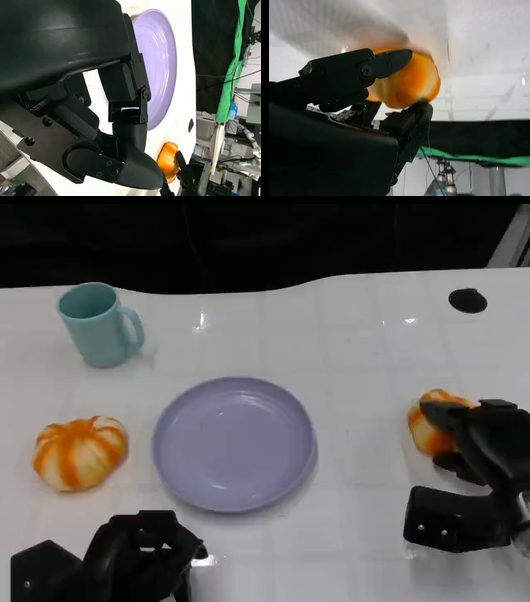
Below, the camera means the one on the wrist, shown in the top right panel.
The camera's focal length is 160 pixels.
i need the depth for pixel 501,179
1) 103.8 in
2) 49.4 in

2) 49.4 in

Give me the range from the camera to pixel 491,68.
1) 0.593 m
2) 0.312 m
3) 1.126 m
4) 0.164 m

4) 0.164 m

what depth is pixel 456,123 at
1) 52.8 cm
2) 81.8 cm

2) 81.8 cm

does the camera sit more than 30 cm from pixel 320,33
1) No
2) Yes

1) No

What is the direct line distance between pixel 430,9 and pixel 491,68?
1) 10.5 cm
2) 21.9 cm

1) 10.5 cm

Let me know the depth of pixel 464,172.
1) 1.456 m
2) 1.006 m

1) 1.456 m

